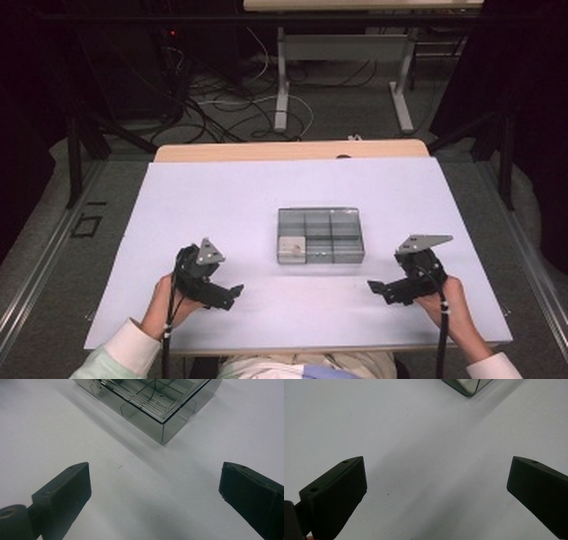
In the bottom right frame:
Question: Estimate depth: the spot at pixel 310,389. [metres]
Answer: around 0.202 metres

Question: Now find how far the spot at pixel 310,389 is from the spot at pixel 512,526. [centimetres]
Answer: around 29.3 centimetres

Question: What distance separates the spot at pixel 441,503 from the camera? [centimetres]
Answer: around 13.6 centimetres

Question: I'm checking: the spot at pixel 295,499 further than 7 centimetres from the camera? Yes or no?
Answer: yes

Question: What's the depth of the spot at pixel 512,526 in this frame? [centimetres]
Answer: around 12.5 centimetres

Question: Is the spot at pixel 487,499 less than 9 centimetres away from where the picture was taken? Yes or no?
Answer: no

